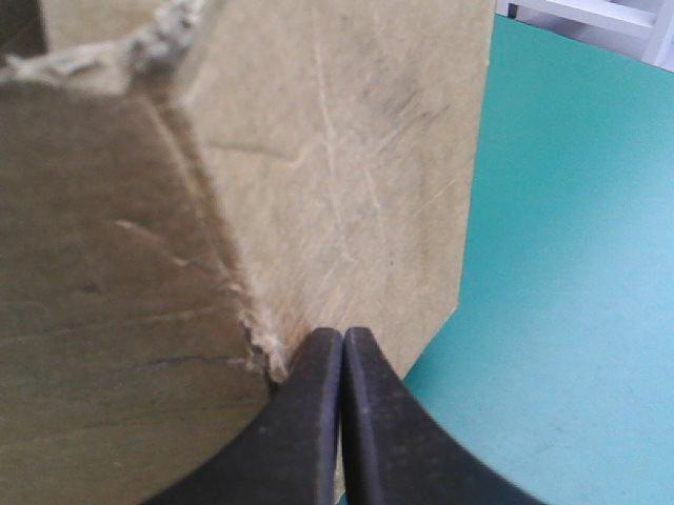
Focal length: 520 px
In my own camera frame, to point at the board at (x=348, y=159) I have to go up.
